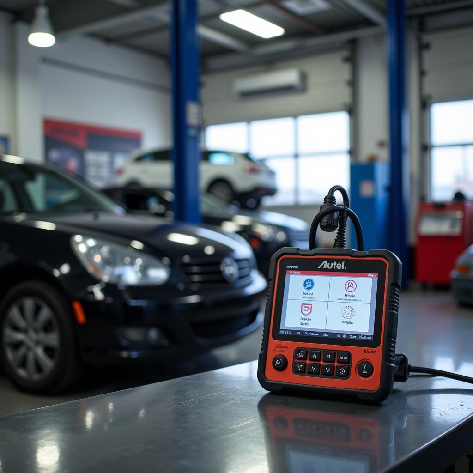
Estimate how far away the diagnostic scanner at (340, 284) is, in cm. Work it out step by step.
Opposite edges: (336, 185), (336, 397)
Real span ≈ 37.8 cm
Span in the image = 397 − 185 = 212 px
Focal length ≈ 610 px
Depth = focal length × real span / span in the image = 610 × 37.8 / 212 = 108.8 cm
